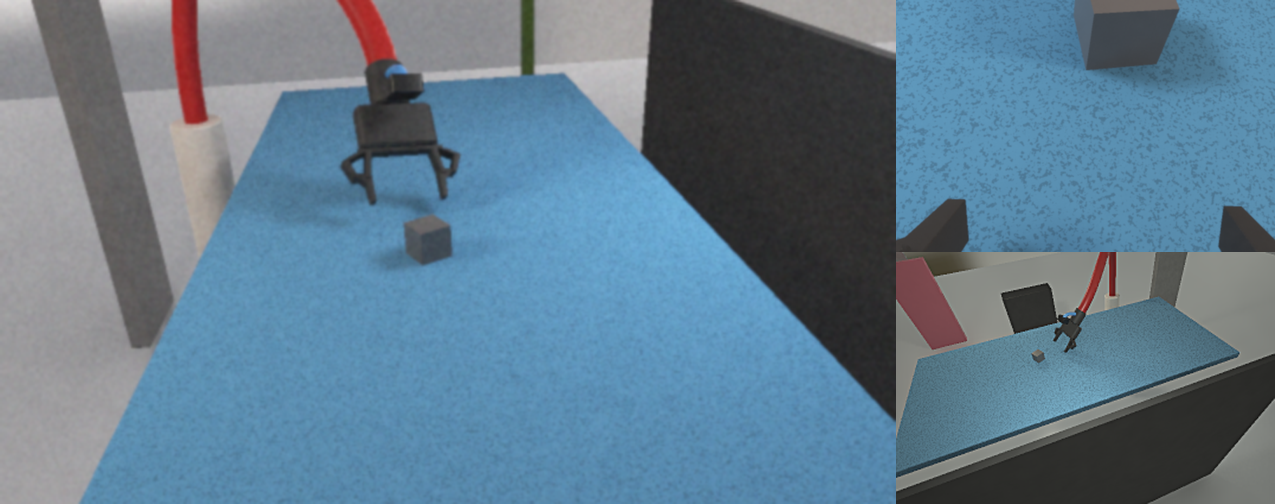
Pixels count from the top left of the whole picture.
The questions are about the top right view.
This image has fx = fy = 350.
tool-frame move to the cube: right 1.2 cm, then up 6.6 cm, then forward 5.5 cm
